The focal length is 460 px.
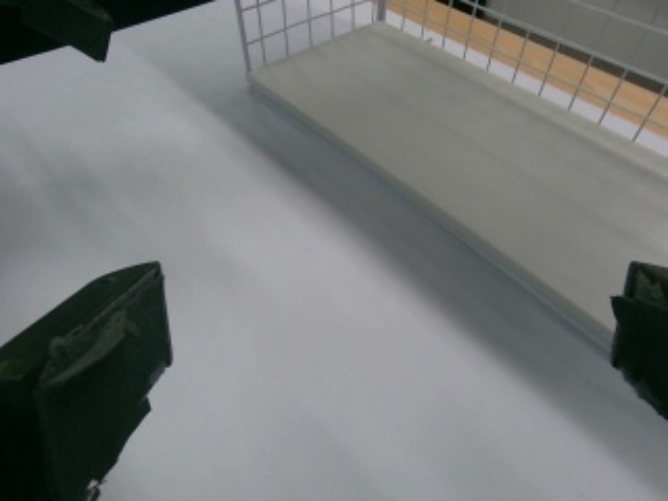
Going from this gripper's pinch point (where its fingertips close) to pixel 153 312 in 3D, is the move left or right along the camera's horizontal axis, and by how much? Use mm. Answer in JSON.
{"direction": "left", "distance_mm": 45}

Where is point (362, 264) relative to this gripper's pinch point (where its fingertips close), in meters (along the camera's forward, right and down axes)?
(0.153, 0.004, 0.001)

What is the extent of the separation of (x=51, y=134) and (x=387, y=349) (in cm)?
29.9

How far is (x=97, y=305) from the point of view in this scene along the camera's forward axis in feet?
0.233

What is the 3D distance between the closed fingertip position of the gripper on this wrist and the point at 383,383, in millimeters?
122

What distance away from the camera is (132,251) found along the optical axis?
0.274 m

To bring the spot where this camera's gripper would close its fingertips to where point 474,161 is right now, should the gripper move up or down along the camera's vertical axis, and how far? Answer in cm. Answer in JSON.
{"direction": "up", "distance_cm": 6.5}

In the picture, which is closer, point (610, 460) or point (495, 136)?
point (610, 460)

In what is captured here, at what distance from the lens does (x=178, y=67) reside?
0.406 meters

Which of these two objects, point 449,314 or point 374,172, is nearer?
point 449,314

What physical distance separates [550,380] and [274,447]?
0.135m

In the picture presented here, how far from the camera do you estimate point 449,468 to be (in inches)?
7.62

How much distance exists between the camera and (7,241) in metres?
0.279

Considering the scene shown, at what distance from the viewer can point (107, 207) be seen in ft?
0.973

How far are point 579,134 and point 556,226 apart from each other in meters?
0.098

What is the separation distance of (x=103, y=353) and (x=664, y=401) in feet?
0.298

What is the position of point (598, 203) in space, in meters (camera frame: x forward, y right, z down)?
(0.271, 0.162, -0.029)

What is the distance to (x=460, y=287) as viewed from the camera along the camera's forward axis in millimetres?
253

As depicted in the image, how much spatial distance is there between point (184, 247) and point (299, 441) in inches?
5.32

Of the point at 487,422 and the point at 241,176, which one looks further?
the point at 241,176

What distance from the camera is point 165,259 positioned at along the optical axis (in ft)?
0.883

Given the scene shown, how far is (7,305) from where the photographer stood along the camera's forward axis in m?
0.250

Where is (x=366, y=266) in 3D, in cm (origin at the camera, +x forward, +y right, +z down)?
(26.3, 1.9, 0.9)

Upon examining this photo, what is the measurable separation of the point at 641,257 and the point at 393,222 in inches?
5.55

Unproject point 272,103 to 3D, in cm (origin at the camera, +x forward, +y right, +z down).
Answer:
(36.8, -4.9, -11.9)

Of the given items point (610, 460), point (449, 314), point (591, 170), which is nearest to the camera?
point (610, 460)

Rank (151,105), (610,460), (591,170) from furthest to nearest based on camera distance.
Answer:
(151,105) → (591,170) → (610,460)
